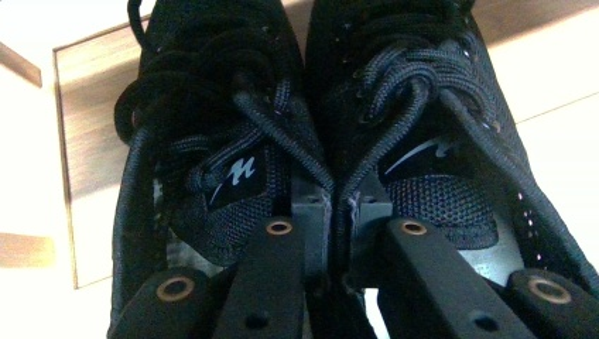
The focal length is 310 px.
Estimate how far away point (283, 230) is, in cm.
7.7
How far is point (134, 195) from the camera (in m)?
0.090
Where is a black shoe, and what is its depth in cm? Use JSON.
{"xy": [212, 120], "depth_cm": 10.1}
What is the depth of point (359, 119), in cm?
9.5
